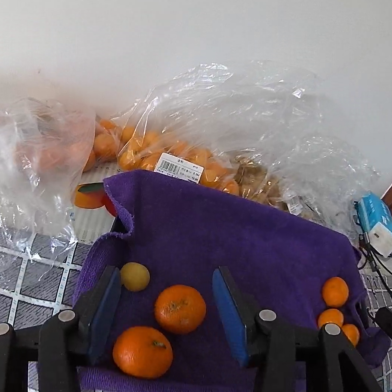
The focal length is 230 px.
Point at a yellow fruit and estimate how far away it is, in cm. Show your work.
Pixel: (135, 277)
Edges: (133, 262), (136, 292)
Size in pixels = sqrt((136 - 133)^2 + (292 - 262)^2) = 30 px
Real size ≈ 2.6 cm
Distance = focal length * real size / size in pixels = 230 * 2.6 / 30 = 19.9 cm
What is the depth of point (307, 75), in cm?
26.5
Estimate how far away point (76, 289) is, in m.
0.15
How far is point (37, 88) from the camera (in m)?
0.29
